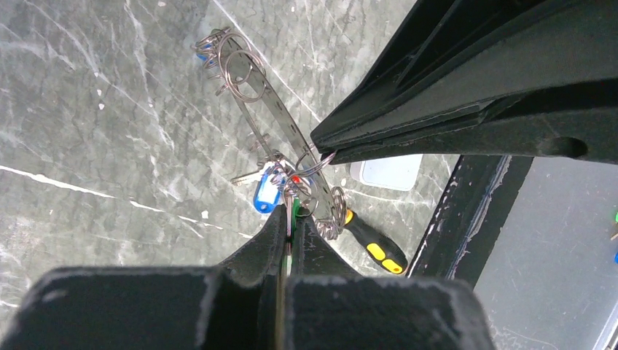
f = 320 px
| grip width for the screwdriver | 2.6cm |
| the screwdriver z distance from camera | 33.8cm |
